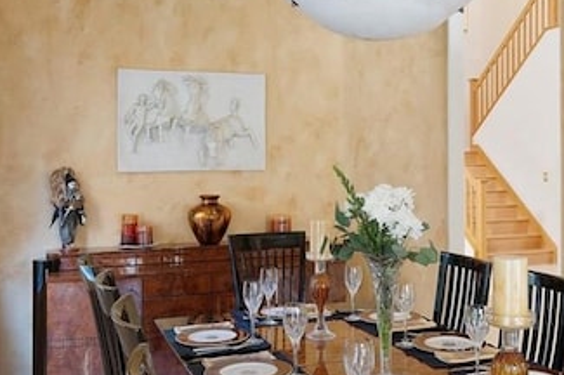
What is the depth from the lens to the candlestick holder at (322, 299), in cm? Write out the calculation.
Edge pixels: (320, 257), (320, 341)
Real size across the view ≈ 33.3 cm
Size in pixels = 341 − 257 = 84 px
Focal length ≈ 680 px
Depth = focal length × real size ÷ size in pixels = 680 × 33.3 ÷ 84 = 269.6 cm
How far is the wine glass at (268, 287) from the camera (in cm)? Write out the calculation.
Edge pixels: (268, 267), (270, 307)
Real size across the view ≈ 16.1 cm
Size in pixels = √((270 − 268)² + (307 − 267)²) = 40 px
Depth = focal length × real size ÷ size in pixels = 680 × 16.1 ÷ 40 = 273.7 cm
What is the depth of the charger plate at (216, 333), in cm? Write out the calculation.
Edge pixels: (175, 338), (247, 334)
Real size across the view ≈ 27.7 cm
Size in pixels = √((247 − 175)² + (338 − 334)²) = 72 px
Depth = focal length × real size ÷ size in pixels = 680 × 27.7 ÷ 72 = 261.6 cm
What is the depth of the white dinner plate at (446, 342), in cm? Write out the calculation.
Edge pixels: (421, 341), (471, 344)
Real size across the view ≈ 18.7 cm
Size in pixels = √((471 − 421)² + (344 − 341)²) = 50 px
Depth = focal length × real size ÷ size in pixels = 680 × 18.7 ÷ 50 = 254.3 cm
